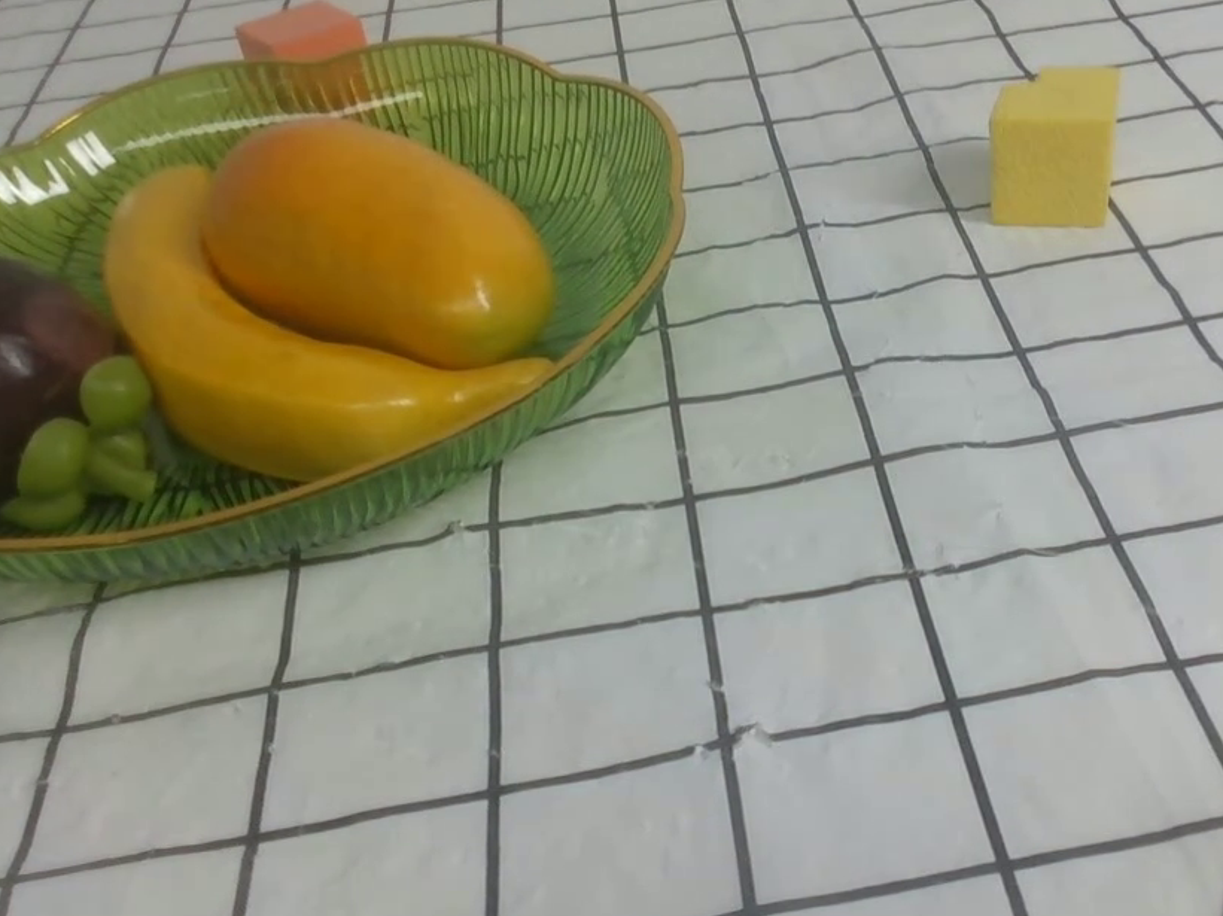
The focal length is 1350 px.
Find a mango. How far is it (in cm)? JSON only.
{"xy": [371, 247], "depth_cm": 35.2}
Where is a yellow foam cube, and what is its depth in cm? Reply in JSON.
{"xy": [1053, 113], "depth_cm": 39.9}
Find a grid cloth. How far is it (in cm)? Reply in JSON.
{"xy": [715, 757], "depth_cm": 27.6}
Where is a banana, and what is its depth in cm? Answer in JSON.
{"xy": [298, 407], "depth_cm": 32.9}
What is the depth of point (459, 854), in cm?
26.5
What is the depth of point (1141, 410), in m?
0.348
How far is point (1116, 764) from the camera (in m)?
0.266
